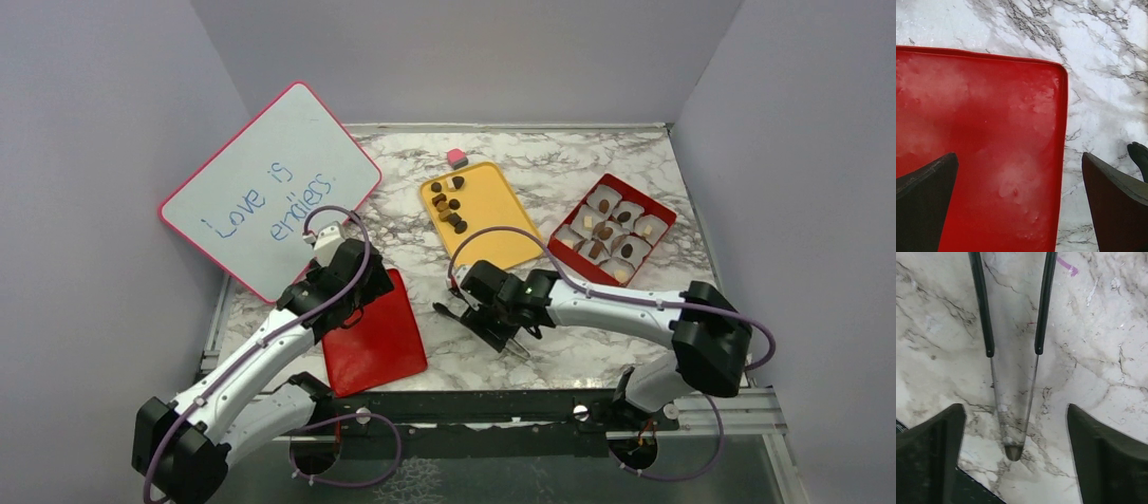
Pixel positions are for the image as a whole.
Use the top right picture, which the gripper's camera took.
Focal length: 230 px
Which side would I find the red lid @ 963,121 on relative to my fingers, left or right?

left

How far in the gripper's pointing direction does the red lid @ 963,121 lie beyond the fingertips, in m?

about 0.074 meters

